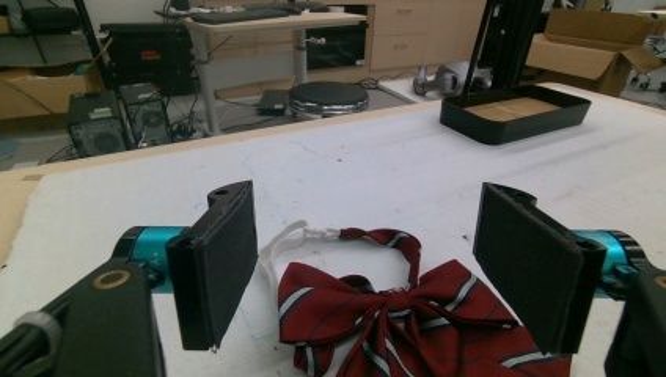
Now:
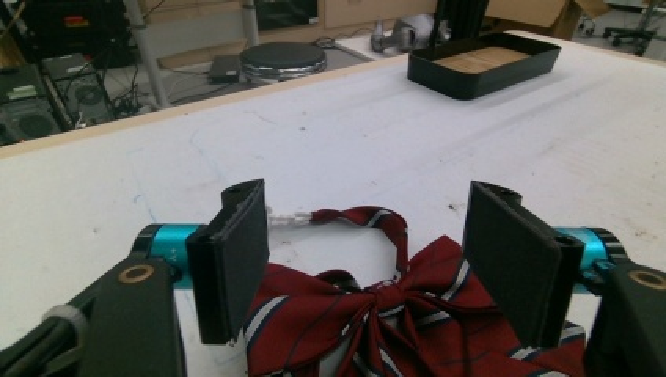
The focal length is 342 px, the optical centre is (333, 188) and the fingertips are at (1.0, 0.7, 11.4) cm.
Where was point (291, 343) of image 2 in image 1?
[313, 323]
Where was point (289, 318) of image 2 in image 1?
[314, 304]
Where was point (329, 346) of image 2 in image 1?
[343, 331]
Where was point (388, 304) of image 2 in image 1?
[397, 306]
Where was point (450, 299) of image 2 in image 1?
[451, 310]
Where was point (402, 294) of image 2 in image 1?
[410, 300]
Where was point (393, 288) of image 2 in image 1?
[402, 294]
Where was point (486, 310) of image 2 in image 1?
[483, 322]
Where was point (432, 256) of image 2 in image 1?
[441, 275]
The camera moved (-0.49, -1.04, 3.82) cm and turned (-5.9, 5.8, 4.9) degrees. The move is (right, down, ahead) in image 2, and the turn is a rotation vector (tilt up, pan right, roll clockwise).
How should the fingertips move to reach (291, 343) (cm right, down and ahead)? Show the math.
In image 1: (313, 323)
Lens distortion: small
Corrected for the turn = (313, 323) rotated by (5.9, -5.8, -4.9) degrees = (289, 287)
Disparity in y = 287 - 343 = -56 px
Pixels from centre = 287 - 188 = 99 px
Depth = (focal length · move down - pixels from centre · move ahead) / disparity = (342 · (-1.04) - 99 · 3.82) / (-56) = (-355.68 - 378.18) / (-56) = -733.86 / (-56) = 13.1 cm
Right of the camera = (x - centre x) · depth / focal length = (291 - 333) · 13.1 / 342 = -1.6 cm
Down from the camera = (y - centre y) · depth / focal length = (343 - 188) · 13.1 / 342 = 5.9 cm
Offset = (right, down, depth) - fingertips = (-1.6, 5.9, 13.1) - (1.0, 0.7, 11.4) = (-2.6, 5.2, 1.7) cm
If I closed now, would that point be between the fingertips? no
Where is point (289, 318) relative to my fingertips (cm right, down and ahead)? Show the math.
In image 1: (314, 304)
Lens distortion: small
Corrected for the turn = (314, 304) rotated by (5.9, -5.8, -4.9) degrees = (288, 269)
Disparity in y = 269 - 318 = -49 px
Pixels from centre = 269 - 188 = 81 px
Depth = (focal length · move down - pixels from centre · move ahead) / disparity = (342 · (-1.04) - 81 · 3.82) / (-49) = (-355.68 - 309.42) / (-49) = -665.1 / (-49) = 13.6 cm
Right of the camera = (x - centre x) · depth / focal length = (289 - 333) · 13.6 / 342 = -1.7 cm
Down from the camera = (y - centre y) · depth / focal length = (318 - 188) · 13.6 / 342 = 5.2 cm
Offset = (right, down, depth) - fingertips = (-1.7, 5.2, 13.6) - (1.0, 0.7, 11.4) = (-2.7, 4.5, 2.2) cm
If I closed now, would that point be between the fingertips? no
